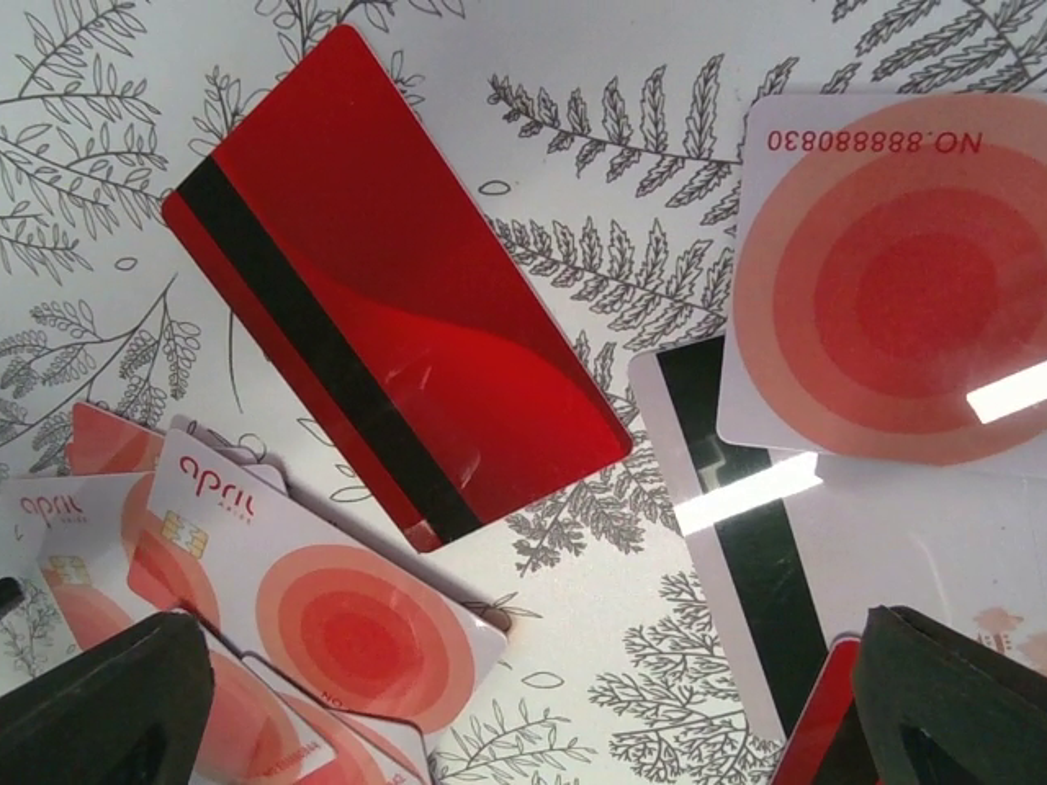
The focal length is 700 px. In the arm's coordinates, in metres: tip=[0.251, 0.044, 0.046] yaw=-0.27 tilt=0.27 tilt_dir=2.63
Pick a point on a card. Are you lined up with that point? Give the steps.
Card: pixel (331, 229)
Spot straight below the gripper: (597, 504)
Offset right in the image ≈ -0.048 m
Offset up in the image ≈ 0.049 m
Image right, in the arm's axes = (cos(yaw), sin(yaw)) = (cos(-0.27), sin(-0.27)) = (0.964, -0.267)
Image up, in the arm's axes = (-sin(yaw), cos(yaw)) = (0.267, 0.964)
Move = offset right * image right + offset up * image up = -0.048 * (0.964, -0.267) + 0.049 * (0.267, 0.964) = (-0.033, 0.060) m
Goal = tip + move = (0.251, 0.044) + (-0.033, 0.060) = (0.218, 0.104) m
Length of the move = sqrt((-0.033)^2 + 0.060^2) = 0.068 m
Lined up (within 0.02 m)? 0.068 >= 0.02, so no
